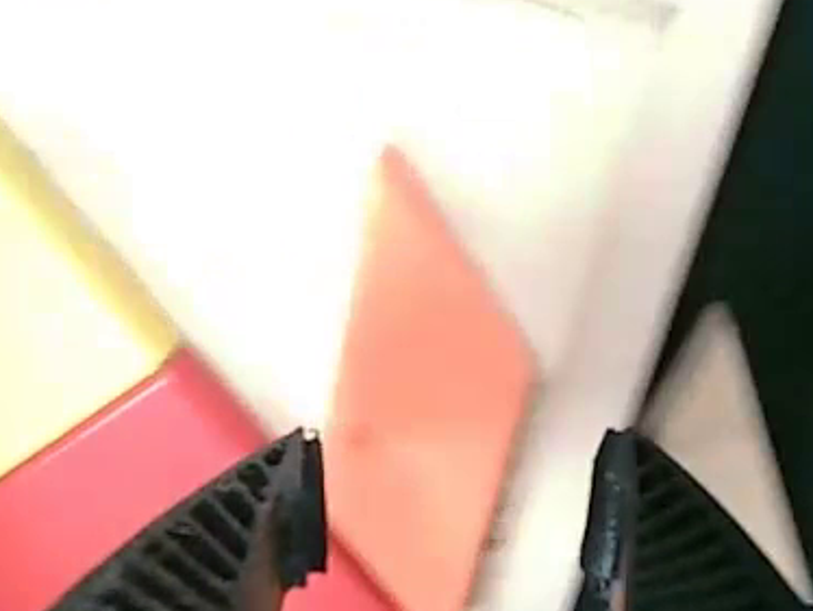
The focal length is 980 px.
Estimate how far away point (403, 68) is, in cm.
11.8
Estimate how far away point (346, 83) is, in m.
0.12
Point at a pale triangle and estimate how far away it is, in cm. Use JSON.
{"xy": [738, 425], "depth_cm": 13.6}
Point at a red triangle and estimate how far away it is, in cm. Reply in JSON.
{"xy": [118, 512], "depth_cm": 14.3}
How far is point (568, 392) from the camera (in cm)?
13.5
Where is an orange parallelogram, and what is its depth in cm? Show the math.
Pixel: (422, 401)
Endpoints: (336, 385), (523, 422)
Size in pixels = √((523 − 336)² + (422 − 385)²) = 191 px
True size ≈ 2.7 cm
Distance = focal length × true size / size in pixels = 980 × 2.7 / 191 = 13.9 cm
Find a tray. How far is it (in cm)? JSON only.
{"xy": [698, 88], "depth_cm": 11.5}
